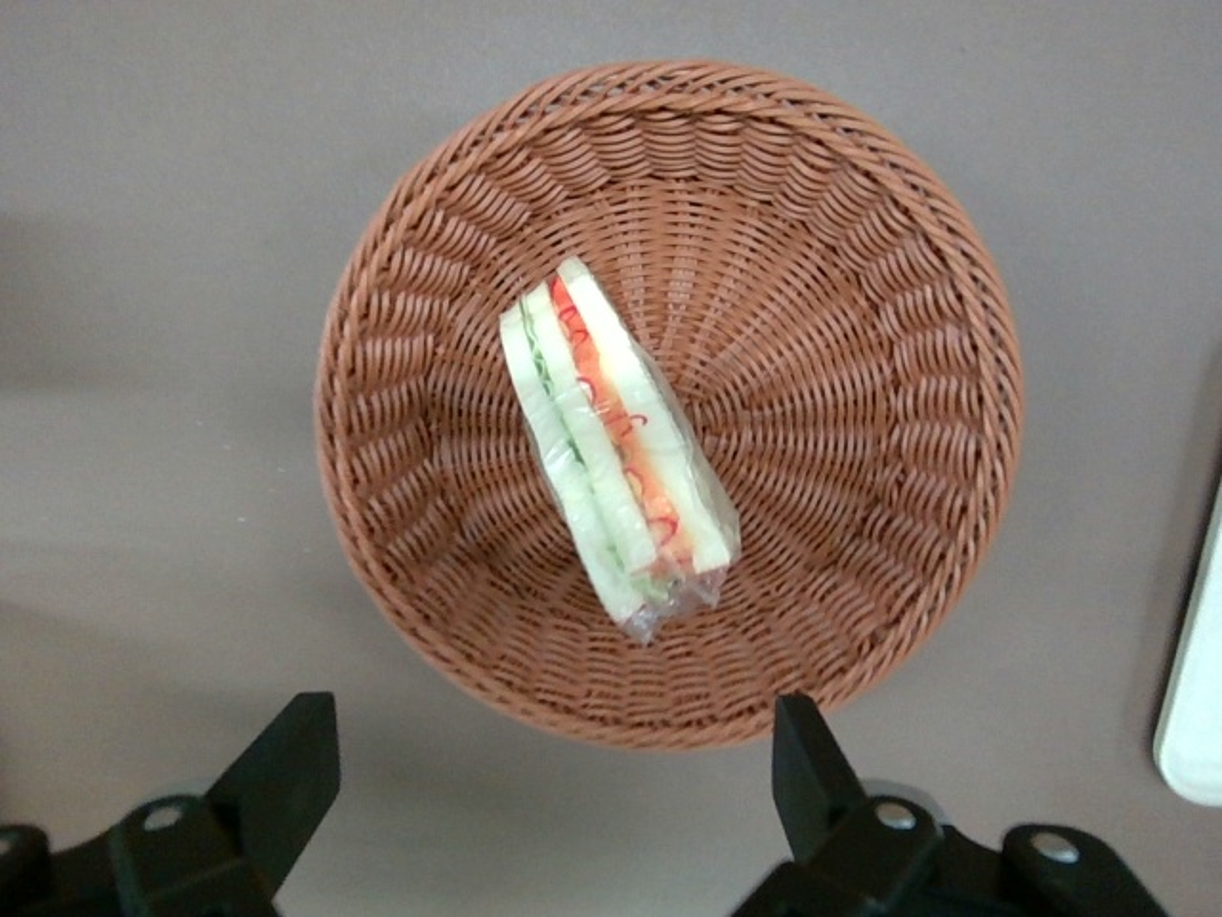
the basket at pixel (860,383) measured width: 28.7 centimeters
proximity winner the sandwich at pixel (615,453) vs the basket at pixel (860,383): the sandwich
